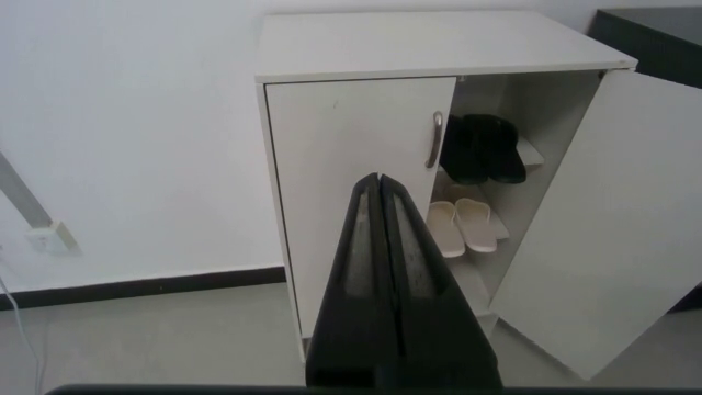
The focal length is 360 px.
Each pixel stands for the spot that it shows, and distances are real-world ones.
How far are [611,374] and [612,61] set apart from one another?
2.614 feet

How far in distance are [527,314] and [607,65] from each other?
51.8 cm

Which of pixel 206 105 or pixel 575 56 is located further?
pixel 206 105

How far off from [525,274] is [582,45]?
41.4cm

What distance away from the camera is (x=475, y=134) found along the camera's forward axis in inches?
24.15

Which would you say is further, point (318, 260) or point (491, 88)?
point (491, 88)

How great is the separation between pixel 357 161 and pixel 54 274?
33.22 inches

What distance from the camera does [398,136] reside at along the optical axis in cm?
45.0

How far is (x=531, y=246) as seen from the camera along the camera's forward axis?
2.128 feet

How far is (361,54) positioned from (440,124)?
0.127 metres

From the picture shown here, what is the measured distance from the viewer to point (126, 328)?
0.876 metres

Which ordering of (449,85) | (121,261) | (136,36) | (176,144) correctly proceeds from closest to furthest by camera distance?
(449,85) < (136,36) < (176,144) < (121,261)

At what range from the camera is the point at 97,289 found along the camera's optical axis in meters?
0.892

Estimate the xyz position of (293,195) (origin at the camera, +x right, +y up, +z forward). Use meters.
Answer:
(-0.076, 0.010, 0.482)

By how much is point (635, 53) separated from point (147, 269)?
3.570 ft

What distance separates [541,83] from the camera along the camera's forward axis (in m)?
0.591

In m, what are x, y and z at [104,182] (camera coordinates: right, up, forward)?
(-0.490, 0.041, 0.710)

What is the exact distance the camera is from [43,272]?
842 mm

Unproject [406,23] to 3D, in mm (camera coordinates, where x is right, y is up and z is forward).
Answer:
(83, 266, 528)

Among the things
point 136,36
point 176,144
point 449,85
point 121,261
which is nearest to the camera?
point 449,85

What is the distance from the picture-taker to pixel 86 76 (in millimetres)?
581

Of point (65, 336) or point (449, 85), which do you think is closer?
point (449, 85)

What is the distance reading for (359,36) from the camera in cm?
47.2
